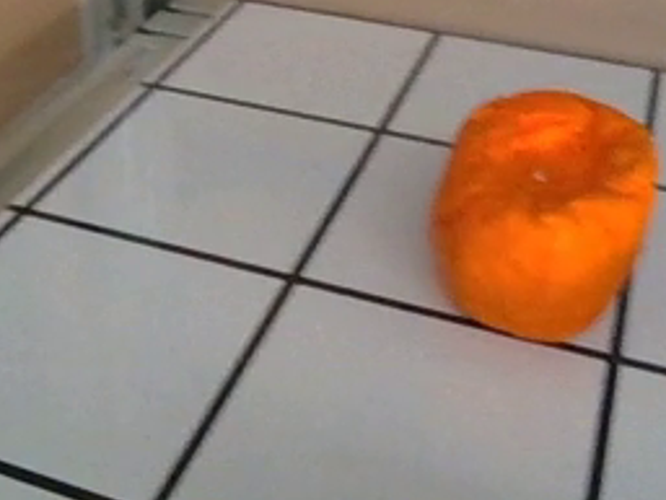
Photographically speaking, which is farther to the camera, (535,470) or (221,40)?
(221,40)

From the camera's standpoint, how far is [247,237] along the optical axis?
345 mm

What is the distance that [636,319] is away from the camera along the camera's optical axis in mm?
320

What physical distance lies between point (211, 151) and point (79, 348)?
115 mm

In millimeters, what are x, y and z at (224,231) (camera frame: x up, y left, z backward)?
(7, 37, -347)

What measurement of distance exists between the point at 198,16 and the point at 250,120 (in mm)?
126

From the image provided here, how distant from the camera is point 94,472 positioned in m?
0.261

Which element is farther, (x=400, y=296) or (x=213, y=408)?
(x=400, y=296)

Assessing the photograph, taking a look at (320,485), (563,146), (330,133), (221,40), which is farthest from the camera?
(221,40)

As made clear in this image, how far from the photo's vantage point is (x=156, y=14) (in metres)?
0.537

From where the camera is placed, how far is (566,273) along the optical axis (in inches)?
11.31

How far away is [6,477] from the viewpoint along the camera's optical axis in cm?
25.9

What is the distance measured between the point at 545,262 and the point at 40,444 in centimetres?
14.4

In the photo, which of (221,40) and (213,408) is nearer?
(213,408)

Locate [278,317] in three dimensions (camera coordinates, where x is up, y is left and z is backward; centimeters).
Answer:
(-2.0, 1.7, -31.3)

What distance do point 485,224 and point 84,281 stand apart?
0.415 ft

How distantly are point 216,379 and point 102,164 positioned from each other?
122 mm

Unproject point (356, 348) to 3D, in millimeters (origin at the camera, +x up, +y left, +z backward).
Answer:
(-28, -7, -304)

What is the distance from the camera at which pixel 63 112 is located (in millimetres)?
409

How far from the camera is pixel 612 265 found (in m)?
0.292

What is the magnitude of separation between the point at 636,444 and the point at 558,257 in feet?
0.173

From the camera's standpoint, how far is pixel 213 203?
0.360 meters

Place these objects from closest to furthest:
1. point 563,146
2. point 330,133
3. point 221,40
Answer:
point 563,146 < point 330,133 < point 221,40
